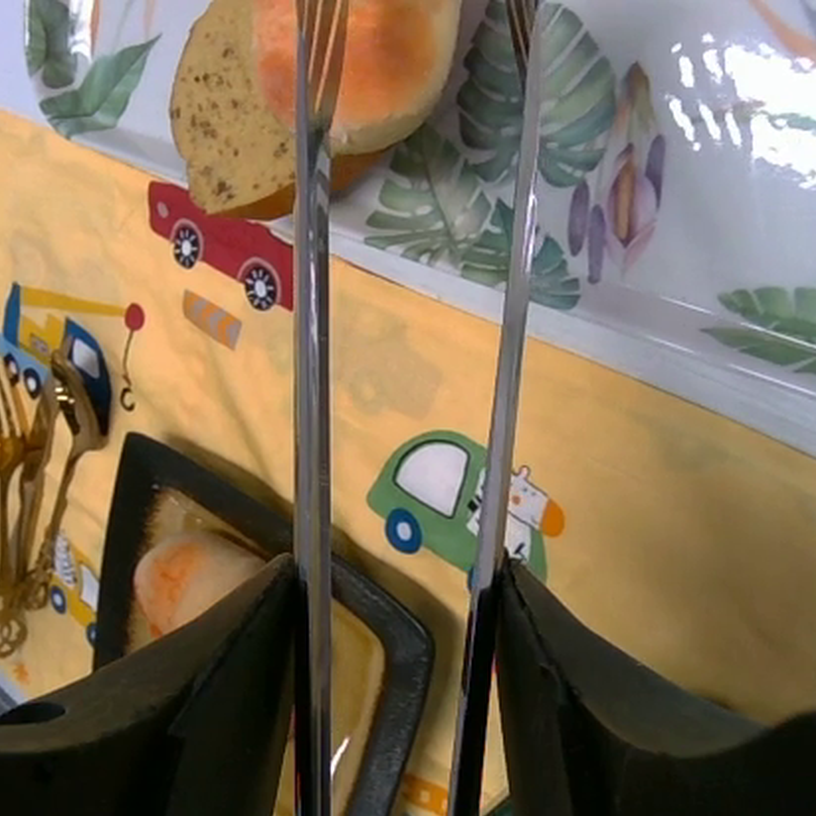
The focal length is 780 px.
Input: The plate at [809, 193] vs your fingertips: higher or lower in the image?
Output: higher
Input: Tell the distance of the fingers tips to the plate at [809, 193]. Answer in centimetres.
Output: 16 centimetres
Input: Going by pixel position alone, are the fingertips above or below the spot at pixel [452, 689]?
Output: above
